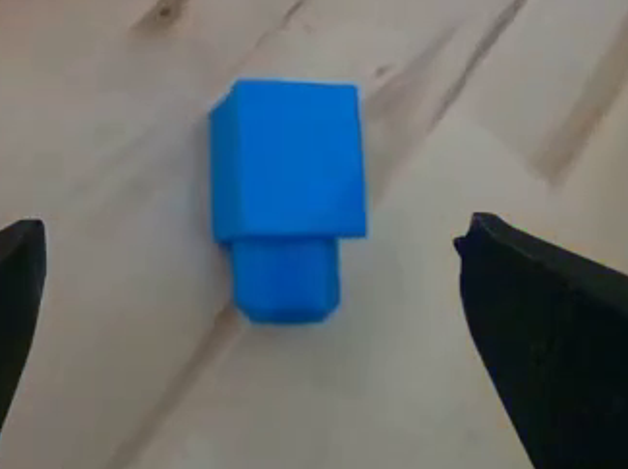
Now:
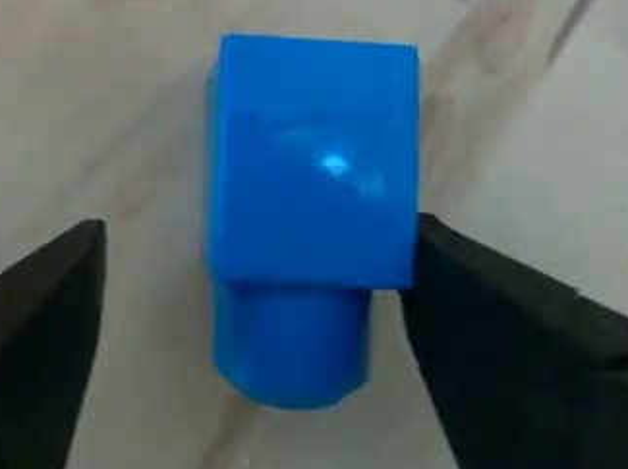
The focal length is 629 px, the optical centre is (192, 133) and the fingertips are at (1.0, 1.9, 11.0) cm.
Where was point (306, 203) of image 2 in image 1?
[292, 180]
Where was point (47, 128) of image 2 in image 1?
[88, 127]
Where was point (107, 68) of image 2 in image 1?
[135, 91]
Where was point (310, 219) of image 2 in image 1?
[291, 191]
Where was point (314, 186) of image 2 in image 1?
[297, 170]
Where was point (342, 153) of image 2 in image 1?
[312, 153]
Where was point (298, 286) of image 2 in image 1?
[288, 237]
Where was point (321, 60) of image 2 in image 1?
[298, 94]
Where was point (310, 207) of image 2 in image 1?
[295, 183]
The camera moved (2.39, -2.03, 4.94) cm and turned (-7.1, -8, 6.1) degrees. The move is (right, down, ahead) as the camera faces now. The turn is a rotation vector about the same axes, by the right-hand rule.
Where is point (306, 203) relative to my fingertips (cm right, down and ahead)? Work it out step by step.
Same point in image 1: (292, 180)
Lens distortion: small
With the camera's turn undone = (292, 180) rotated by (7.1, 8, -6.1) degrees = (385, 86)
Parallax in y = 86 - 203 = -117 px
Pixels from centre = 86 - 133 = -47 px
Depth = (focal length * move down - pixels from centre * move ahead) / parallax = (629 * (-2.03) - (-47) * 4.94) / (-117) = (-1276.87 - (-232.18)) / (-117) = -1044.69 / (-117) = 8.9 cm
Right of the camera = (x - centre x) * depth / focal length = (306 - 192) * 8.9 / 629 = 1.6 cm
Down from the camera = (y - centre y) * depth / focal length = (203 - 133) * 8.9 / 629 = 1.0 cm
From the fingertips = (right, down, depth) - fingertips = (1.6, 1.0, 8.9) - (1.0, 1.9, 11.0) = (0.6, -0.9, -2.1) cm
Between the fingers? maybe
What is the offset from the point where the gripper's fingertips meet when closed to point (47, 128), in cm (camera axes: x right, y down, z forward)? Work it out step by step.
Same point in image 1: (88, 127)
Lens distortion: small
With the camera's turn undone = (88, 127) rotated by (7.1, 8, -6.1) degrees = (172, 56)
Parallax in x = 172 - 47 = 125 px
Pixels from centre = 172 - 192 = -20 px
Depth = (focal length * move right - pixels from centre * move ahead) / parallax = (629 * 2.39 - (-20) * 4.94) / 125 = (1503.31 - (-98.8)) / 125 = 1602.11 / 125 = 12.8 cm
Right of the camera = (x - centre x) * depth / focal length = (47 - 192) * 12.8 / 629 = -3.0 cm
Down from the camera = (y - centre y) * depth / focal length = (128 - 133) * 12.8 / 629 = -0.1 cm
From the fingertips = (right, down, depth) - fingertips = (-3.0, -0.1, 12.8) - (1.0, 1.9, 11.0) = (-4.0, -2.0, 1.8) cm
Between the fingers? no
